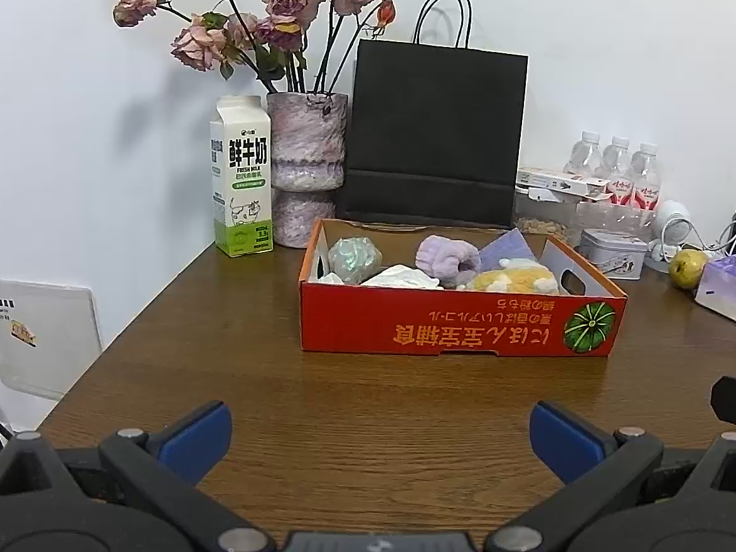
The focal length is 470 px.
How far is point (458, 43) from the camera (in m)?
0.679
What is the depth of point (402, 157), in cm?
67.0
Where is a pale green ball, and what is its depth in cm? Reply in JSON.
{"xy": [353, 258], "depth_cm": 57.2}
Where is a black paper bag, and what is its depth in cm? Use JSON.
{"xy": [437, 135], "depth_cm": 65.4}
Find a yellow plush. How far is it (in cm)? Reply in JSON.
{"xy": [515, 279], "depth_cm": 47.3}
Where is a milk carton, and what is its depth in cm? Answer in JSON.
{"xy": [242, 179], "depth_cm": 63.1}
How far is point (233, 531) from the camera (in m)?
0.060
